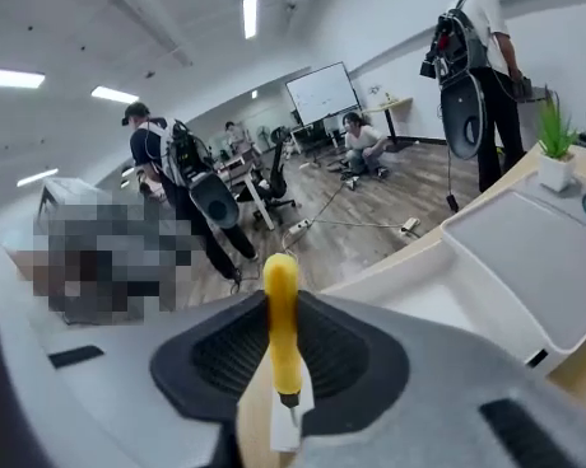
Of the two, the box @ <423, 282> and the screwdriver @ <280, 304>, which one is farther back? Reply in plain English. Of the pair the box @ <423, 282> and the screwdriver @ <280, 304>, the one farther out is the box.
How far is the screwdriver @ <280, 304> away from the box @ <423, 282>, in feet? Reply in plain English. The estimated distance from the box @ <423, 282> to the screwdriver @ <280, 304> is 0.8 feet.
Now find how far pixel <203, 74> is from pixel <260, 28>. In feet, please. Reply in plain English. The vector from pixel <260, 28> to pixel <203, 74> has a length of 5.5 feet.
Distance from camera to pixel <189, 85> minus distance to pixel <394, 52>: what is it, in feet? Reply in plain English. From the viewpoint, pixel <189, 85> is farther than pixel <394, 52> by approximately 4.9 feet.
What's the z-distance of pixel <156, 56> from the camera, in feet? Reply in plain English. Pixel <156, 56> appears at a camera distance of 7.1 feet.
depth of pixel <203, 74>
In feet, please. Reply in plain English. In camera coordinates, pixel <203, 74> has a depth of 10.3 feet.
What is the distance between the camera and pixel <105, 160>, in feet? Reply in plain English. The distance between the lens and pixel <105, 160> is 10.1 feet.
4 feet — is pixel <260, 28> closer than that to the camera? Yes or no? No.
